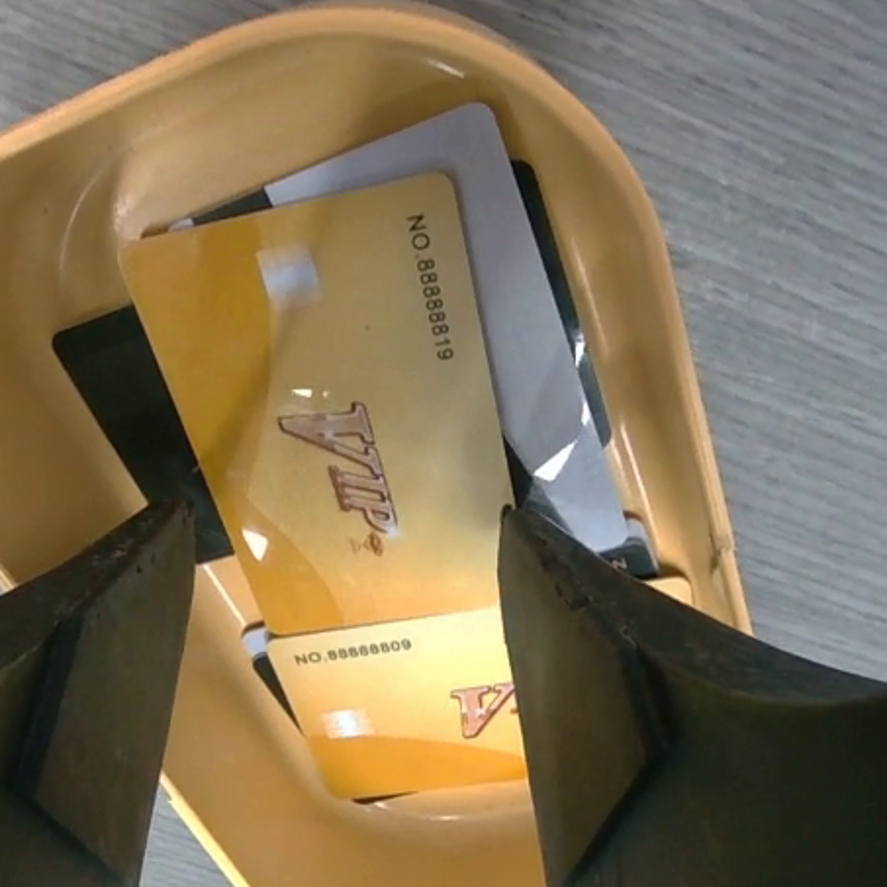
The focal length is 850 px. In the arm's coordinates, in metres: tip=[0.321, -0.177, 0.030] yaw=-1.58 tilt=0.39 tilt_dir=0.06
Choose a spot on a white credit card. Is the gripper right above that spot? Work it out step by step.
White credit card: at (451, 143)
Going straight down, the gripper lands at: (342, 520)
Offset right in the image ≈ 0.015 m
Offset up in the image ≈ 0.064 m
Image right, in the arm's axes = (cos(yaw), sin(yaw)) = (cos(-1.58), sin(-1.58)) = (-0.009, -1.000)
Image up, in the arm's axes = (-sin(yaw), cos(yaw)) = (1.000, -0.009)
Move = offset right · image right + offset up · image up = 0.015 · (-0.009, -1.000) + 0.064 · (1.000, -0.009) = (0.064, -0.016) m
Target = tip + move = (0.321, -0.177) + (0.064, -0.016) = (0.385, -0.193) m
Length of the move = √(0.064² + (-0.016)²) = 0.066 m
Lined up (within 0.02 m)? 0.066 ≥ 0.02, so no
